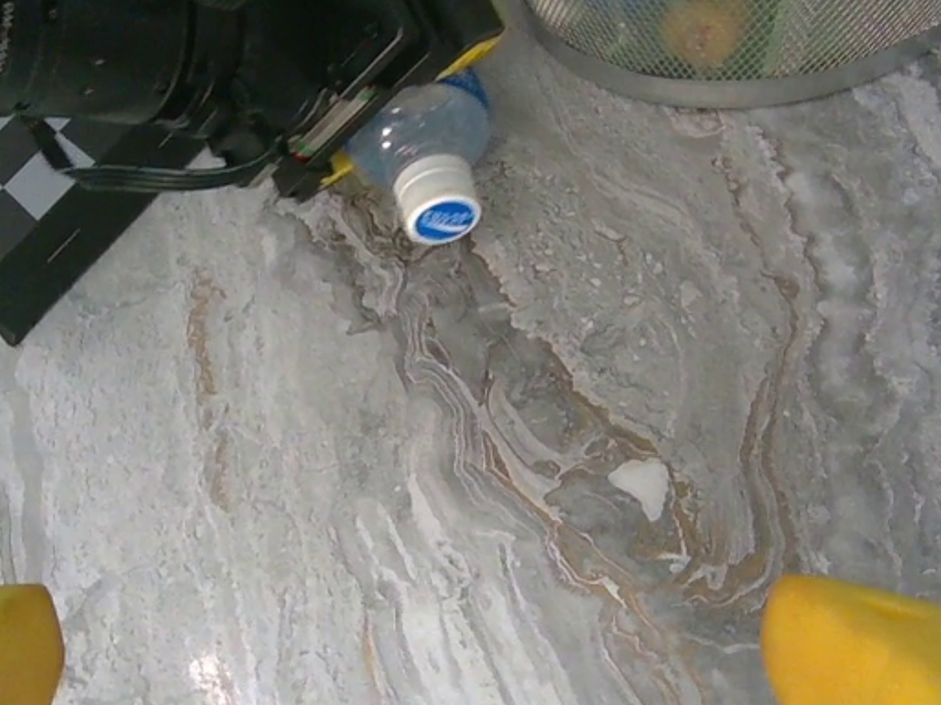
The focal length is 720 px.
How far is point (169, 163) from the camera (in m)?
0.376
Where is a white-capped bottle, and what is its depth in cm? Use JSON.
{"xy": [416, 151], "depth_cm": 27.4}
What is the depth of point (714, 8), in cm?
25.3
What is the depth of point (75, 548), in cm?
30.5
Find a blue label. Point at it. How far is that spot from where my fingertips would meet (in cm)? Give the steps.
Where the fingertips would meet: pixel (413, 615), depth ≈ 9.3 cm
Blue label: pixel (449, 220), depth ≈ 27.7 cm
Forward = object depth − fingertip depth = 27.7 − 9.3 = 18.4 cm
Right of the fingertips ≈ 1.6 cm
Down from the fingertips ≈ -8.3 cm
Distance = √(forward² + right² + down²) = √(18.4² + 1.6² + (-8.3)²) = 20.2 cm
